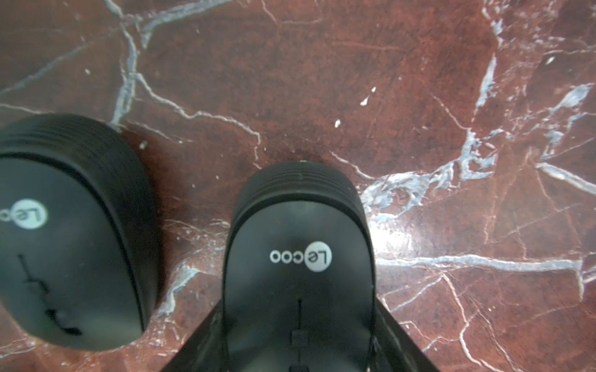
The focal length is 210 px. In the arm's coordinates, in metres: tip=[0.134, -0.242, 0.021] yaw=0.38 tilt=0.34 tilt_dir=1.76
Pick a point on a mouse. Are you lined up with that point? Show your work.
Mouse: at (79, 228)
Spot straight below the gripper: (295, 286)
Error right in the image ≈ -0.077 m
Error up in the image ≈ 0.040 m
Image right, in the arm's axes = (cos(yaw), sin(yaw)) = (cos(0.38), sin(0.38)) = (0.929, 0.371)
Image up, in the arm's axes = (-sin(yaw), cos(yaw)) = (-0.371, 0.929)
Move = error right × image right + error up × image up = -0.077 × (0.929, 0.371) + 0.040 × (-0.371, 0.929) = (-0.086, 0.009) m
Goal = tip + move = (0.134, -0.242) + (-0.086, 0.009) = (0.048, -0.233) m
Distance to move = √((-0.086)² + 0.009²) = 0.086 m
Lined up (within 0.02 m)? 0.086 ≥ 0.02, so no
